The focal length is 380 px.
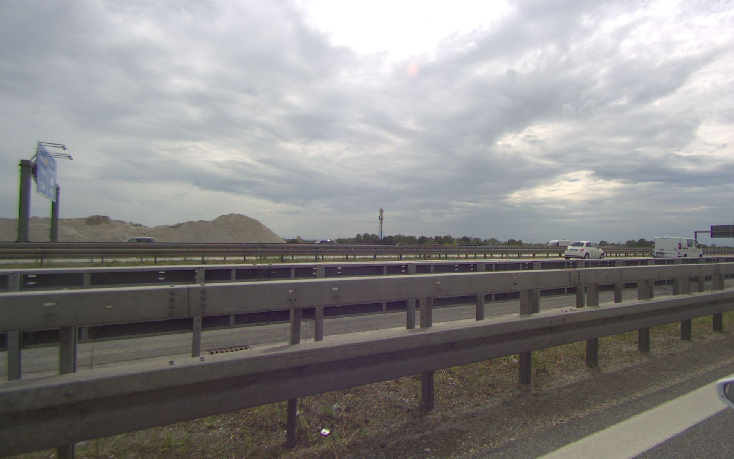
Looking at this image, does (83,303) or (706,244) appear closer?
(83,303)

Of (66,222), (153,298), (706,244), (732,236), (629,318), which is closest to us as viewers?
(629,318)

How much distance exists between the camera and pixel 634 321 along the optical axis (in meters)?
4.54

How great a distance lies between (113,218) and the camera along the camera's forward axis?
248ft

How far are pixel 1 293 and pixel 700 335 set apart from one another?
8.93 meters

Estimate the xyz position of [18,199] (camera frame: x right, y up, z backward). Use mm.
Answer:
(-27027, 2429, -28941)

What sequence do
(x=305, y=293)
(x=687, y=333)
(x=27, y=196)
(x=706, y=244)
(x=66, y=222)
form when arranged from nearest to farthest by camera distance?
1. (x=687, y=333)
2. (x=305, y=293)
3. (x=27, y=196)
4. (x=706, y=244)
5. (x=66, y=222)

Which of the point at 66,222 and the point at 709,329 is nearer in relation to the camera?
the point at 709,329

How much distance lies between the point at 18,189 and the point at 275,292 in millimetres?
31712

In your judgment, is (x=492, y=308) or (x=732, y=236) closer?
(x=492, y=308)

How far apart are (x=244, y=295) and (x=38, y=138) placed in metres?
34.0

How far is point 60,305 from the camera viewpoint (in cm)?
724

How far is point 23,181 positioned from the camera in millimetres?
29137

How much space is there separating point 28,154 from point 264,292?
1332 inches

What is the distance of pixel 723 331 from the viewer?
20.9 ft

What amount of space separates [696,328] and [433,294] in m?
5.82

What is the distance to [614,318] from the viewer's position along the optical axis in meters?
4.34

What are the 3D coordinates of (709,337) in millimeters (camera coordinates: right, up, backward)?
(5428, -1607, -6010)

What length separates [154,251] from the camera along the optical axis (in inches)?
670

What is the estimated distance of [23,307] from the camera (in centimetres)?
704

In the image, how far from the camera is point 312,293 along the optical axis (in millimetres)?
9399

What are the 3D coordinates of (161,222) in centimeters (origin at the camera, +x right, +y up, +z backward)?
(-4196, 182, -7593)

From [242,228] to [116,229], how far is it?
22.1m
